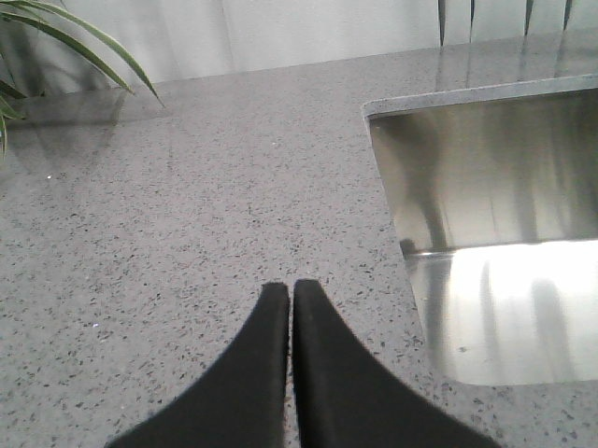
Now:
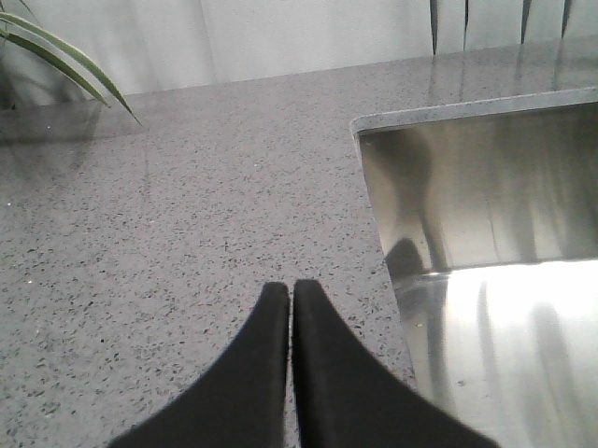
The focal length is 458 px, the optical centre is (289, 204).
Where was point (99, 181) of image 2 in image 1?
[130, 158]
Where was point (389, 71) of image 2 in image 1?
[398, 61]
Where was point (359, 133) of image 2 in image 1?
[369, 116]
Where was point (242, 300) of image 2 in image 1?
[266, 252]
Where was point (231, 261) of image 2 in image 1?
[254, 222]
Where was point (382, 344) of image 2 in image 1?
[389, 285]
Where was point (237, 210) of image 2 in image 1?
[258, 181]
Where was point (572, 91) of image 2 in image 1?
[571, 78]
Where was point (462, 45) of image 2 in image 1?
[469, 37]
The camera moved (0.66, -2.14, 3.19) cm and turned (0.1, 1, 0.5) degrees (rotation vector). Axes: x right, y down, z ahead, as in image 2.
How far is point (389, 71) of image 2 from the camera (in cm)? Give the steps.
In image 1: (398, 61)
Lens distortion: small
Without the rotation = (398, 61) rotated by (-0.1, -1, -0.5) degrees = (388, 62)
Shift in y = 62 − 71 = -9 px, too small to triangulate
Estimated depth ≈ 54.7 cm
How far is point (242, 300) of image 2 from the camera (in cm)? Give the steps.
In image 1: (266, 252)
Lens distortion: small
Without the rotation = (266, 252) rotated by (-0.1, -1, -0.5) degrees = (258, 253)
Shift in y = 253 − 300 = -47 px
Pixels from centre = 253 − 204 = 49 px
Depth = (focal length × move down − pixels from centre × move ahead) / shift = (458 × (-2.14) − 49 × 3.19) / (-47) = (-980.12 − 156.31) / (-47) = -1136.43 / (-47) = 24.2 cm
